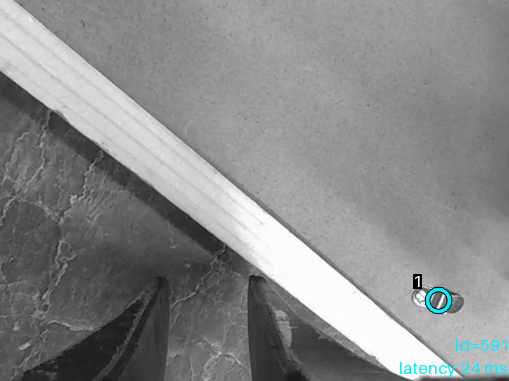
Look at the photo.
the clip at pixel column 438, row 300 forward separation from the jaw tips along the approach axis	0.7 cm.
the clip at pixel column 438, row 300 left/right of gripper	Right.
